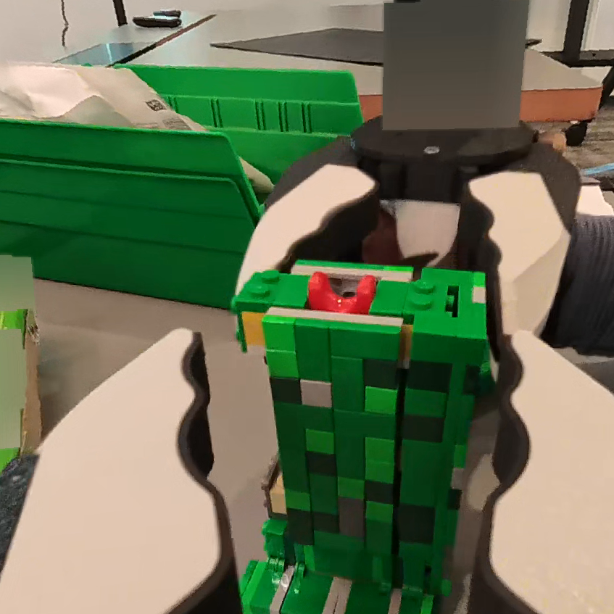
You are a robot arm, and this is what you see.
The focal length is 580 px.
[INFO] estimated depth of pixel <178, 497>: 8.1 centimeters
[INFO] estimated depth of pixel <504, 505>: 7.7 centimeters
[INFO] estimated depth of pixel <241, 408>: 33.8 centimeters
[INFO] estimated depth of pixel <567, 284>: 28.4 centimeters
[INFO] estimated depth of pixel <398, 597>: 16.3 centimeters
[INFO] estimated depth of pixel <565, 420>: 9.3 centimeters
